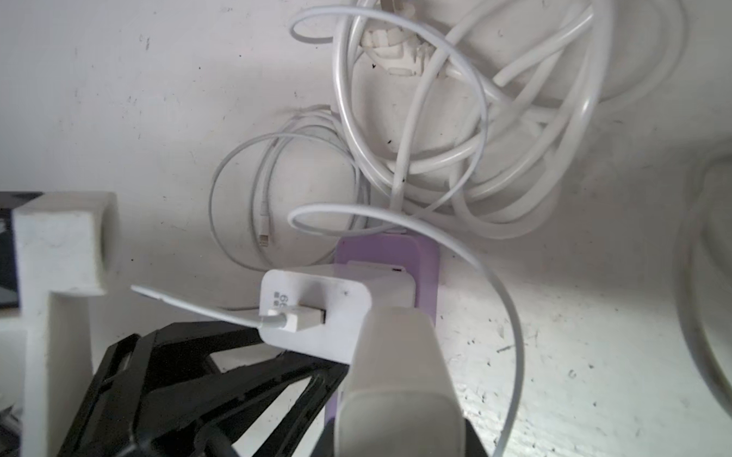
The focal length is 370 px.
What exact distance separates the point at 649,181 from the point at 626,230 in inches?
0.92

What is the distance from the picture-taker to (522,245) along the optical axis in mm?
182

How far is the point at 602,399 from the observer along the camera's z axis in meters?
0.164

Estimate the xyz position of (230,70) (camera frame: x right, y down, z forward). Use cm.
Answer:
(-9.7, -10.8, 27.7)

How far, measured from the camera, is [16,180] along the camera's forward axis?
0.400 meters

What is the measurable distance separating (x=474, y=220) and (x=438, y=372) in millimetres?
123

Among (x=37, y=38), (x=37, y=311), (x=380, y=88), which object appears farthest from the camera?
(x=37, y=38)

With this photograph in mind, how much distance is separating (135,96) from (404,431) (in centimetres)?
34.9

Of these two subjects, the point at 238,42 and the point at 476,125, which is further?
the point at 238,42

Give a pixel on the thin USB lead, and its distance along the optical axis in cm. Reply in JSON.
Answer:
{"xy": [285, 320], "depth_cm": 14.1}

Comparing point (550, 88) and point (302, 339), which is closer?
point (302, 339)

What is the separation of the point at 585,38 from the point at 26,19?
51.9 cm

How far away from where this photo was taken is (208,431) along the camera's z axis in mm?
144

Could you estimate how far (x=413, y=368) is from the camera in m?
0.081

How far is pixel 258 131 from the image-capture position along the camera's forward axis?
0.863 feet

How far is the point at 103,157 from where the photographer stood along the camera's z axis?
1.113 ft

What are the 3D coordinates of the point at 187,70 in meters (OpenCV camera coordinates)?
(-0.136, -0.115, 0.297)

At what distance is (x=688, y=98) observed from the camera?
0.498ft
